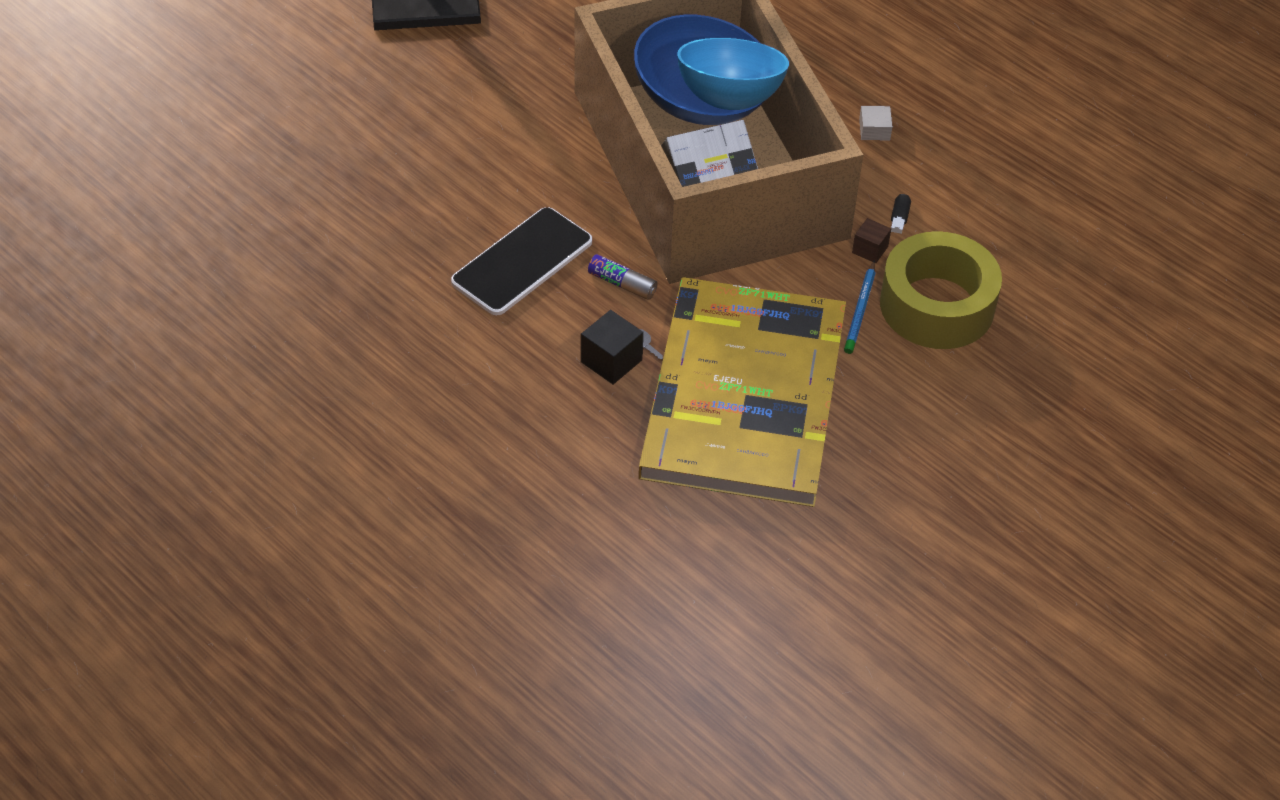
(1) Tell me the distance from the viewpoint to point x=710, y=81. Use m. Leave out the unit.
Solution: 2.04
(2) The bowl at x=731, y=71 is less than 3 metres from camera, true?
Solution: Yes
(3) Point x=778, y=476 or the block at x=875, y=122, which one's closer?
Solution: point x=778, y=476
(4) How far off is the plug at x=900, y=212 from whoever took this picture in m? Leave out the unit.
Solution: 2.12
(5) Does the gap between the lens and point x=352, y=234 exceed 0.9 metres?
Solution: Yes
(6) What is the distance between the camera and point x=920, y=233 in m? Leave out the unit.
Solution: 2.05
